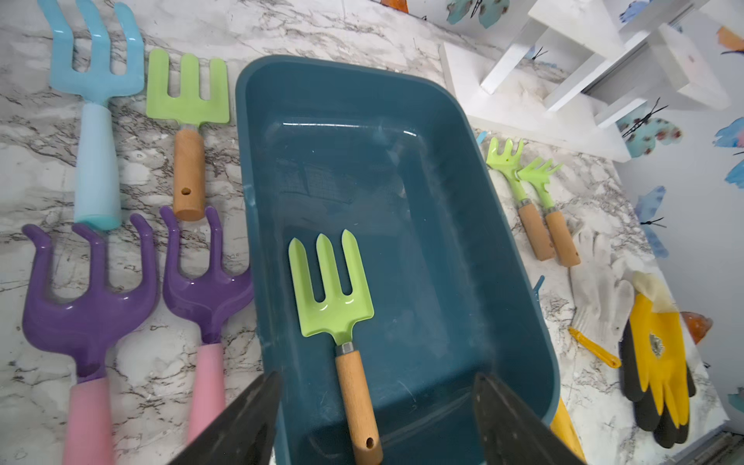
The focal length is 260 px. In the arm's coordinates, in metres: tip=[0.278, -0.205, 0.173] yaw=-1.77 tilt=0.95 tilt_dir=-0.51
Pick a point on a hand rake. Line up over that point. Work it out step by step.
Hand rake: pixel (331, 290)
Where the gripper would land: (308, 370)
Error right in the picture ≈ 0.013 m
Error up in the picture ≈ 0.065 m
Picture right, in the arm's axes = (cos(yaw), sin(yaw)) = (cos(-1.77), sin(-1.77)) = (-0.198, -0.980)
Picture up, in the arm's axes = (-sin(yaw), cos(yaw)) = (0.980, -0.198)
Move = error right × picture right + error up × picture up = 0.013 × (-0.198, -0.980) + 0.065 × (0.980, -0.198) = (0.061, -0.026) m
New position = tip + move = (0.278, -0.205) + (0.061, -0.026) = (0.339, -0.231) m
Distance to move = √(0.061² + (-0.026)²) = 0.066 m
Lined up to begin with (within 0.02 m)? 0.066 ≥ 0.02, so no
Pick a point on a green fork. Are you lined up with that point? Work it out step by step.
Green fork: pixel (186, 133)
Where the gripper would land: (308, 370)
Error right in the picture ≈ -0.129 m
Error up in the picture ≈ 0.185 m
Picture right, in the arm's axes = (cos(yaw), sin(yaw)) = (cos(-1.77), sin(-1.77)) = (-0.198, -0.980)
Picture up, in the arm's axes = (-sin(yaw), cos(yaw)) = (0.980, -0.198)
Move = error right × picture right + error up × picture up = -0.129 × (-0.198, -0.980) + 0.185 × (0.980, -0.198) = (0.207, 0.090) m
New position = tip + move = (0.278, -0.205) + (0.207, 0.090) = (0.485, -0.115) m
Distance to move = √(0.207² + 0.090²) = 0.226 m
Lined up (within 0.02 m)? 0.226 ≥ 0.02, so no
